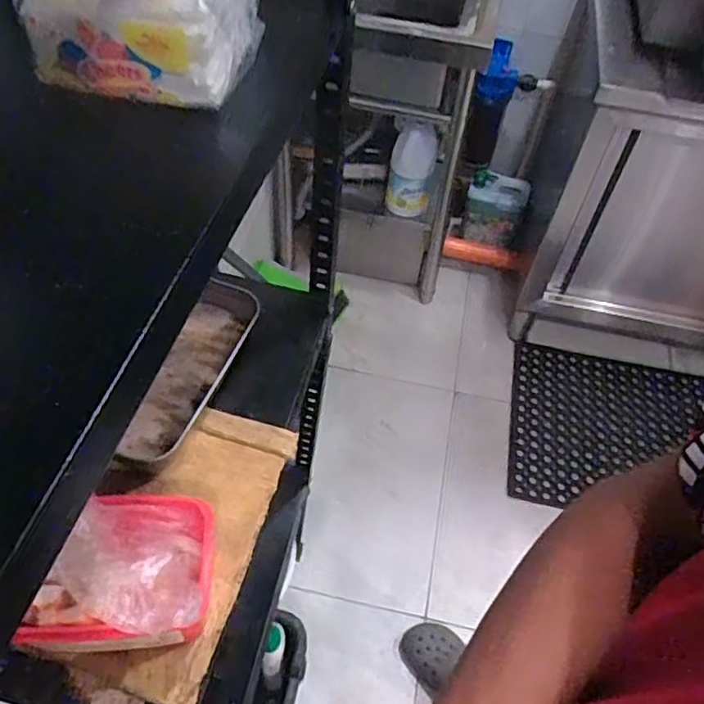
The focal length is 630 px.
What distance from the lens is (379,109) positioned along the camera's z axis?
4.767ft

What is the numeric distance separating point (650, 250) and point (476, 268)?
1.617 feet

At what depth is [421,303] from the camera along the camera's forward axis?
1828 millimetres

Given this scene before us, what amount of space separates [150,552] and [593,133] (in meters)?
1.153

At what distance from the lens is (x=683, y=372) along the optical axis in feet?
5.647

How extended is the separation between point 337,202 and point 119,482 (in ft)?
4.235

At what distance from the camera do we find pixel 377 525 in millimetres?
1442

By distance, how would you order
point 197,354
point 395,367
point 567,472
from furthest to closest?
point 395,367
point 567,472
point 197,354

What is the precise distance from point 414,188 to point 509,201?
363 mm

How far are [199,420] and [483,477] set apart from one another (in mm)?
1025

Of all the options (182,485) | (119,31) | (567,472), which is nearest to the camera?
(119,31)

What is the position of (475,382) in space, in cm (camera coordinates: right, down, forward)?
(33.0, 8.2, 168.3)

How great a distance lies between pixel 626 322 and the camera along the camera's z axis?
1.646 meters

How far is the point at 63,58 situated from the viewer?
1.142ft

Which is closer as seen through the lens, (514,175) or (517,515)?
(517,515)

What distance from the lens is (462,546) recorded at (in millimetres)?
1359

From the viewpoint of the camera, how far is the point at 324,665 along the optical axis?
1.220m

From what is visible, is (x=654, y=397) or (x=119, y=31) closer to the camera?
(x=119, y=31)

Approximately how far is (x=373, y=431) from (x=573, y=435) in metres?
0.514

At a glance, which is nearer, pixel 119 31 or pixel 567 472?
pixel 119 31

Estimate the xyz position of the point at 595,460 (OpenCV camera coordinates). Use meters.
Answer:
(0.601, 0.268, 1.551)

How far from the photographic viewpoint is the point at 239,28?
37.1cm

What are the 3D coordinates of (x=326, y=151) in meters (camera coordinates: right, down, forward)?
(-0.067, -0.521, 1.636)
